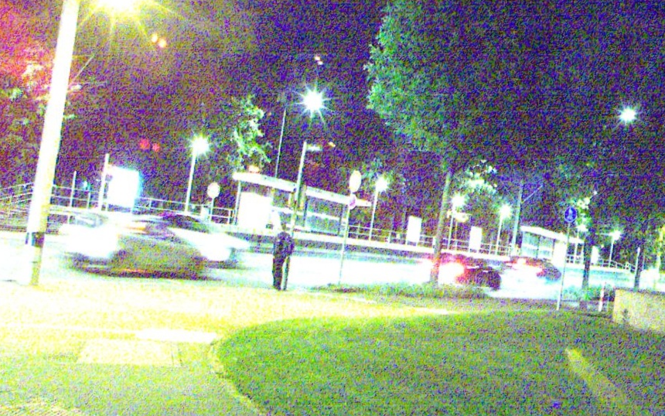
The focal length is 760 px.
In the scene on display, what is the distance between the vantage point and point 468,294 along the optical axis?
24190 millimetres

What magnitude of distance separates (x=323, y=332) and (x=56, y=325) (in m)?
3.26

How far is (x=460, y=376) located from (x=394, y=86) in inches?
746

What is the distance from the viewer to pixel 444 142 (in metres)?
24.0

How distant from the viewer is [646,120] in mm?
34564

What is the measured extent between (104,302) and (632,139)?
2727cm

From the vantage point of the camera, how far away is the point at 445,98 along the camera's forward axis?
2278cm

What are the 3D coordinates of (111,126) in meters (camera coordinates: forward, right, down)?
(73.37, -19.97, -7.11)

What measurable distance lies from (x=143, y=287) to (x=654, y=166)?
2523 centimetres

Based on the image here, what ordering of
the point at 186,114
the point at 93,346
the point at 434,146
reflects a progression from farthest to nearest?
1. the point at 186,114
2. the point at 434,146
3. the point at 93,346

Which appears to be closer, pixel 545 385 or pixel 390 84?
pixel 545 385

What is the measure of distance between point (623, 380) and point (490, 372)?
1.12 m

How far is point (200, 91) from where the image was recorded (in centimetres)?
5764

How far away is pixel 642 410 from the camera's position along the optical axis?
5.46m

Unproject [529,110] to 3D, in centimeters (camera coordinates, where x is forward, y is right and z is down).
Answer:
(2332, 612, -291)

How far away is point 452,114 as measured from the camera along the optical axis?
915 inches

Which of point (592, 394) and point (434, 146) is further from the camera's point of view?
point (434, 146)

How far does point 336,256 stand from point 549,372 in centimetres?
3832

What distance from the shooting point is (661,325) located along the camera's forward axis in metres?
7.83

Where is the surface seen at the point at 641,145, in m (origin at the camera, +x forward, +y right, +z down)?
(33.38, 14.01, -2.76)

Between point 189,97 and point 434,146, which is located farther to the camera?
point 189,97

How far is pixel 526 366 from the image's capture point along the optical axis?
6.54 meters

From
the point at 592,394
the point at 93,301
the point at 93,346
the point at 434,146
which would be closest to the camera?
the point at 592,394
